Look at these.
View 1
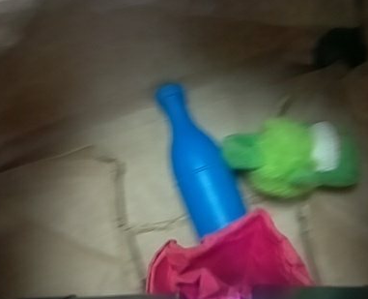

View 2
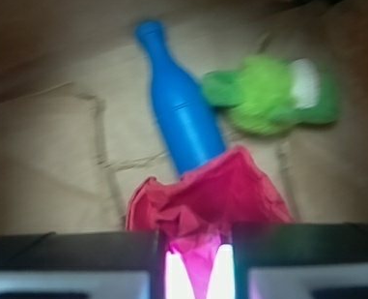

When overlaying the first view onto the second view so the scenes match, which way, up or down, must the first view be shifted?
up
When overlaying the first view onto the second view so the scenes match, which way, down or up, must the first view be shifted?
up
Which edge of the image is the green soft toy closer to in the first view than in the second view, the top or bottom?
bottom
